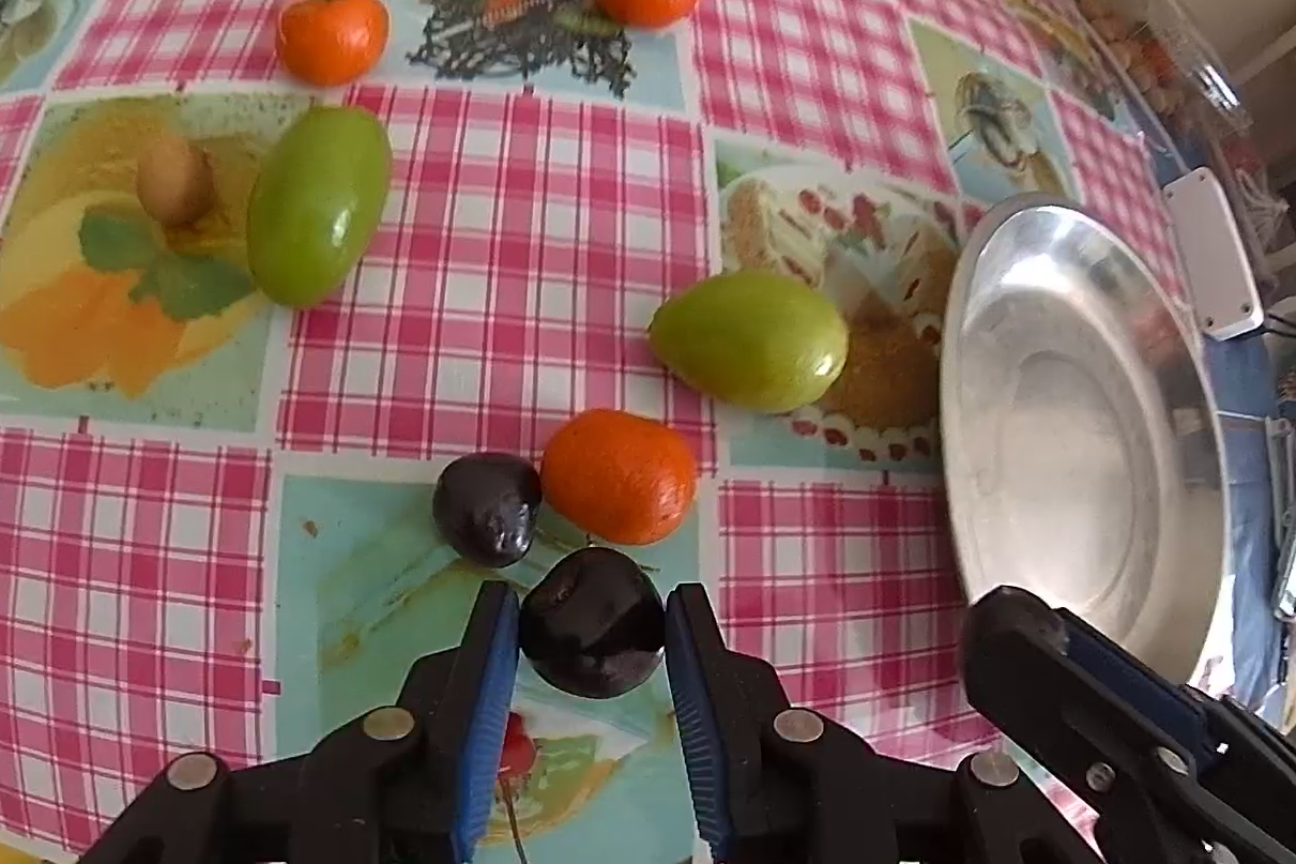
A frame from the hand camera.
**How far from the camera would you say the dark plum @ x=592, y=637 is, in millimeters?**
roughly 121 millimeters

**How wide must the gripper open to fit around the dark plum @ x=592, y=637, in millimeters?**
roughly 30 millimeters

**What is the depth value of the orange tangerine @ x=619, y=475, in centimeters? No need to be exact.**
roughly 15 centimeters

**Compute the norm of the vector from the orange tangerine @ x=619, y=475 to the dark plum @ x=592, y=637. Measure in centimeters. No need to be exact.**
roughly 4 centimeters

